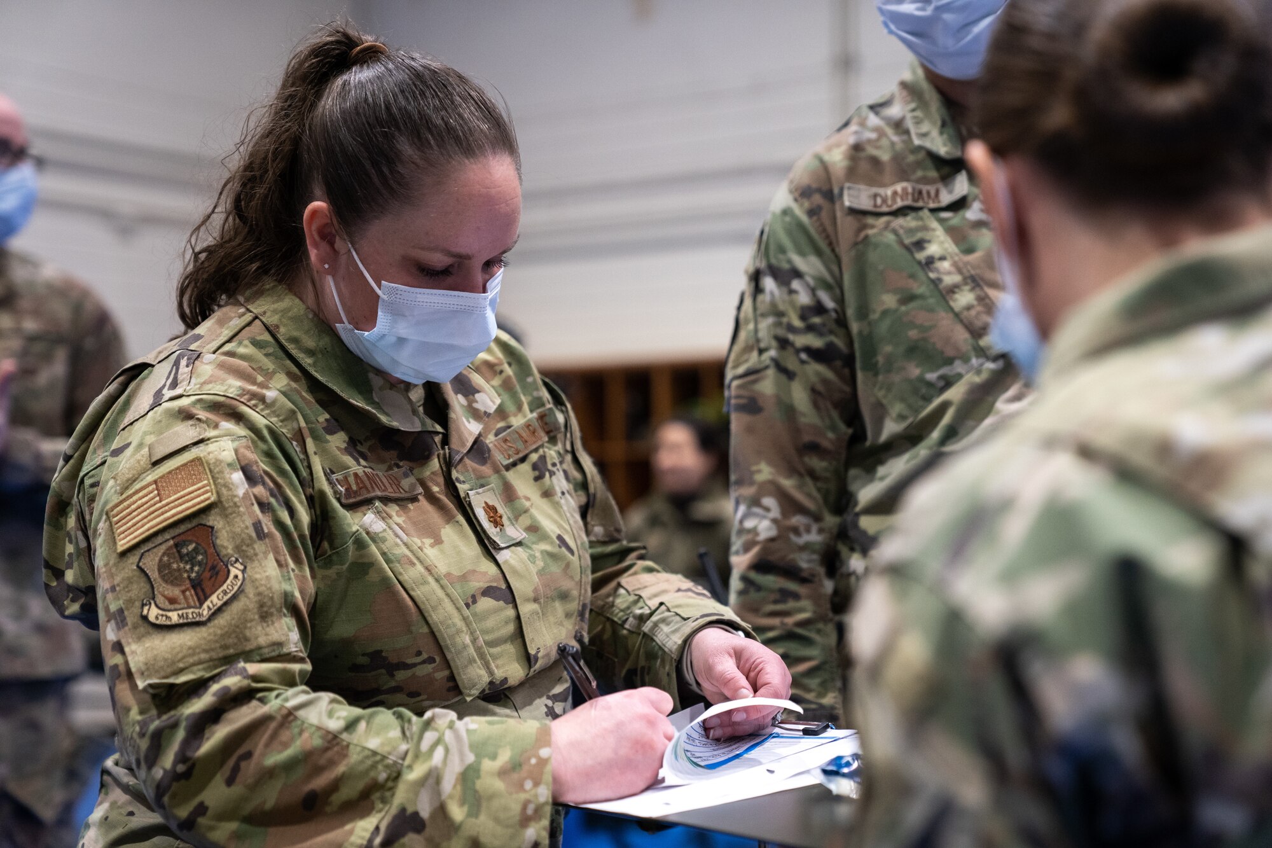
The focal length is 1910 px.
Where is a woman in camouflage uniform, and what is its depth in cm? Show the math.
Position in the image: (364, 509)
Endpoints: (313, 45), (402, 840)
Span in pixels = √((402 − 313)² + (840 − 45)²) = 800 px
Actual span ≈ 67.0 cm
Distance from the camera = focal length × actual span ÷ span in pixels = 1910 × 67.0 ÷ 800 = 160.0 cm
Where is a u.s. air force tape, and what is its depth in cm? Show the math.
Position in the image: (905, 195)
Endpoints: (843, 201), (967, 189)
Span in pixels = √((967 − 843)² + (201 − 189)²) = 125 px
Actual span ≈ 13.1 cm
Distance from the camera = focal length × actual span ÷ span in pixels = 1910 × 13.1 ÷ 125 = 200.2 cm
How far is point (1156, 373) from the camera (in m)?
1.102
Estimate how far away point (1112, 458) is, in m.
1.081
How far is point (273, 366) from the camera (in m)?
1.614
